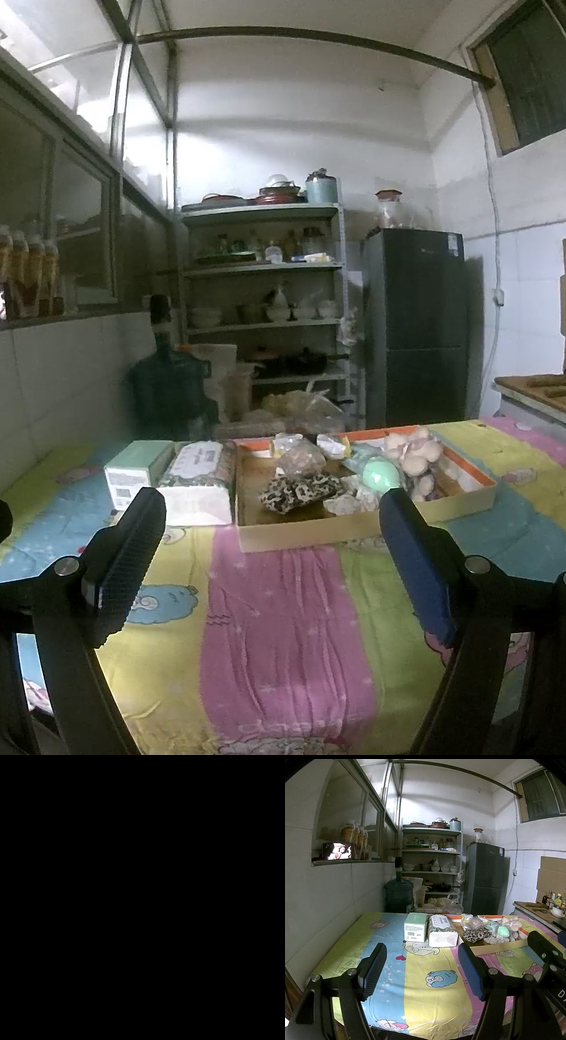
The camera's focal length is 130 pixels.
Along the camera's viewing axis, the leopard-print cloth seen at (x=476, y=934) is 15.7 in out.
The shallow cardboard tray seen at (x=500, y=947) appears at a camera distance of 13.3 in.
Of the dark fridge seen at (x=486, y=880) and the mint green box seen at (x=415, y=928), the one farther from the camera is the dark fridge.
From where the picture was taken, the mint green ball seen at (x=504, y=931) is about 15.0 in away.
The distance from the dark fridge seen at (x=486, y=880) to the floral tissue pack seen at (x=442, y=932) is 76.7 in.
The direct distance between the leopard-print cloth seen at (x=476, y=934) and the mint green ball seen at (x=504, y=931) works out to 4.0 in.
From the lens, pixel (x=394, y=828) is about 76.9 in away.
